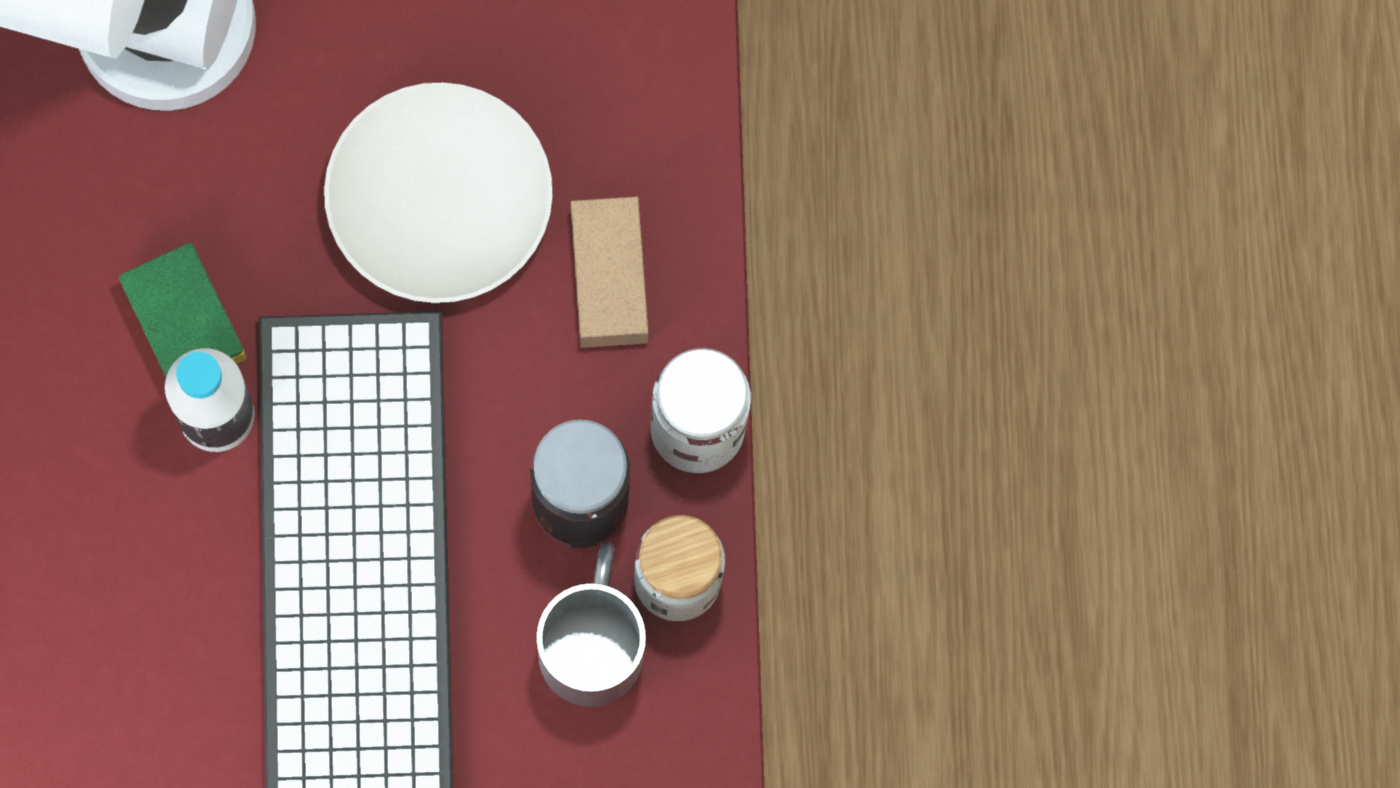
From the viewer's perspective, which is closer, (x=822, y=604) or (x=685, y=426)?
(x=685, y=426)

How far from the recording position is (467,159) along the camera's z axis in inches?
110.56

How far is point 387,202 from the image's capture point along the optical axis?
2.800m

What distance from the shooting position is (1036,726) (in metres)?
3.618

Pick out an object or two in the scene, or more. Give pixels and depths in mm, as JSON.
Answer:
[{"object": "jar", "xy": [699, 410], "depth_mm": 2653}, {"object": "keyboard", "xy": [355, 551], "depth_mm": 2735}]

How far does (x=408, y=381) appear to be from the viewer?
108.62 inches

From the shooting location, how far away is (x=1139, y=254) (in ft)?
12.196

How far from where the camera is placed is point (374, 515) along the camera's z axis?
2.738 meters

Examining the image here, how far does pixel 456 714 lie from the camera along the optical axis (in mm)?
2727

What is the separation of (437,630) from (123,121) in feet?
1.441

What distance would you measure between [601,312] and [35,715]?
48.7 centimetres

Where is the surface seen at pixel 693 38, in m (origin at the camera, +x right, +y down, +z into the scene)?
(-0.005, -0.259, 2.837)

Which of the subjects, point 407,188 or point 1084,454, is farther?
point 1084,454

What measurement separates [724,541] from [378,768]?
29.2 centimetres

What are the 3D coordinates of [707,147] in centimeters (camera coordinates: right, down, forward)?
(0.5, -17.9, 282.0)

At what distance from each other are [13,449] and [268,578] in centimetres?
20.7

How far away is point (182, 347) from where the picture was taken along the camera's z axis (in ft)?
9.009
